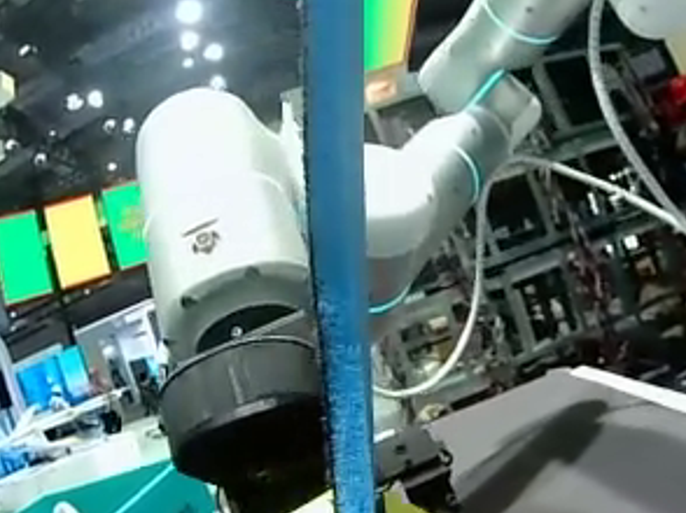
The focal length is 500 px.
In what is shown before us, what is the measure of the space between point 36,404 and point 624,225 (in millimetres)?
6273

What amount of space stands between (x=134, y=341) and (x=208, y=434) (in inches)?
282.68

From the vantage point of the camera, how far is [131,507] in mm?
428

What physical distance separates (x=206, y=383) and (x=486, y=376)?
92.19 inches

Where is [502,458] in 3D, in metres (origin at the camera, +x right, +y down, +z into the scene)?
(0.203, 0.256, 0.571)

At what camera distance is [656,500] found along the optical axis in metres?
0.324

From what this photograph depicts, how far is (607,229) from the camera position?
2.292 m

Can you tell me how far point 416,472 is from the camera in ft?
0.646

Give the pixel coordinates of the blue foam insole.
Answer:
(334, 225)

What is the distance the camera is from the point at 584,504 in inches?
14.89

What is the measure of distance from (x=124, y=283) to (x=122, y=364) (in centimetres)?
133.7

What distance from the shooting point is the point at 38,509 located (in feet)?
1.904

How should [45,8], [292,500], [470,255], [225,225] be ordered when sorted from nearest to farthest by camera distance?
[292,500], [225,225], [470,255], [45,8]

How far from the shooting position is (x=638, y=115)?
2198 millimetres

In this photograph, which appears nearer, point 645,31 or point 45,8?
point 645,31

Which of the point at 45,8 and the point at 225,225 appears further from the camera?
the point at 45,8

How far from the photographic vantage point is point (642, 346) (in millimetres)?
2725

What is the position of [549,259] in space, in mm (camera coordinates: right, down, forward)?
(988, 1, 2235)
